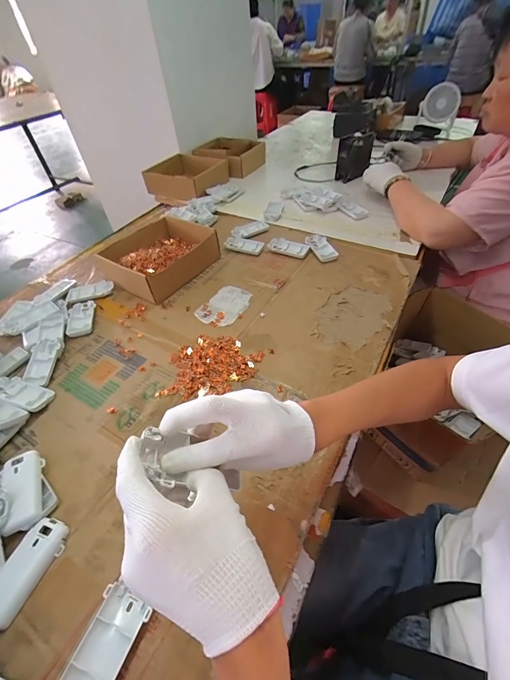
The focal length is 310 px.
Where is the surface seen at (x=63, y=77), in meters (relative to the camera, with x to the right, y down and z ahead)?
(-0.621, -0.849, 1.017)

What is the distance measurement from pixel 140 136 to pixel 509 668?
1421mm

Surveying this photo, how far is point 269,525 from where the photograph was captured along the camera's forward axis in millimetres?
366

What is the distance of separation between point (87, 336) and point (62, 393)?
0.125 metres

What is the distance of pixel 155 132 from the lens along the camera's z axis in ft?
3.468

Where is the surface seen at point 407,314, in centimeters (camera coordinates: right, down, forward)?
(42.8, -7.2, 88.0)

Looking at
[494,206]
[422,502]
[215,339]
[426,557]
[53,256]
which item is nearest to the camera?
[426,557]

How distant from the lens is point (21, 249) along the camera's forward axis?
7.050 feet

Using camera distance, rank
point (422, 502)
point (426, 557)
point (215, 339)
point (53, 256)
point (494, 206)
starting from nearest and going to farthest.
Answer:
point (426, 557) → point (215, 339) → point (494, 206) → point (422, 502) → point (53, 256)

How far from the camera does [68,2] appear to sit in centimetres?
85.3

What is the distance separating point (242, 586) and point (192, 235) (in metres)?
0.698

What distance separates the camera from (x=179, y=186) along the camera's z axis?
2.967 feet

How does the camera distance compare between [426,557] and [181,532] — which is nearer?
[181,532]

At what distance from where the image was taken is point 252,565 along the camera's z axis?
196mm

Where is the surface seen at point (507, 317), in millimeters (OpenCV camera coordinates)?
(656, -59, 816)

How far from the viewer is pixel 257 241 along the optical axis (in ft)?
2.461

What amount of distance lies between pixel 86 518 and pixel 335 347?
427 mm

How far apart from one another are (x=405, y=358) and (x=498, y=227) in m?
0.370

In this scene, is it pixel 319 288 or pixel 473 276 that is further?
pixel 473 276

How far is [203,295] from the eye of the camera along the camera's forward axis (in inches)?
25.36

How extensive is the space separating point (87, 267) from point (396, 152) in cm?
89.8

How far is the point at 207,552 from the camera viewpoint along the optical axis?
192 mm

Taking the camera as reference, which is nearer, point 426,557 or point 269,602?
point 269,602
